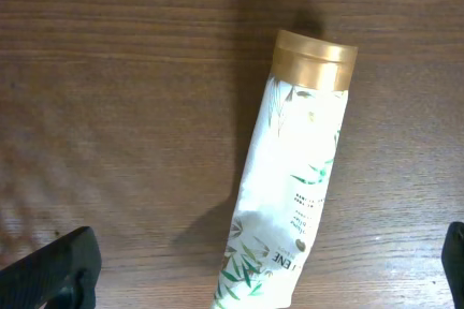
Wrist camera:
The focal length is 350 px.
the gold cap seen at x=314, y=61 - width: 2.5 centimeters
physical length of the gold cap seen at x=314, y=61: 4.4 centimeters
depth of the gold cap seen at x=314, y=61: 18.5 centimeters
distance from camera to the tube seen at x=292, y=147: 20.4 centimeters
